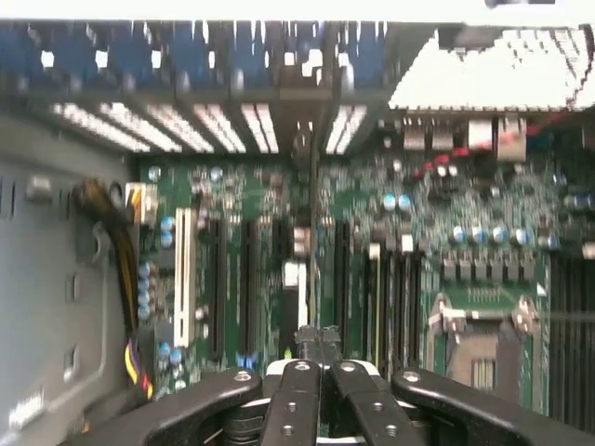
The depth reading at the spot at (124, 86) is 0.136m.
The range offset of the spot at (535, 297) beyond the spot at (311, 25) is 0.118m.
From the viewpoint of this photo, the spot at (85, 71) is 0.131m away.
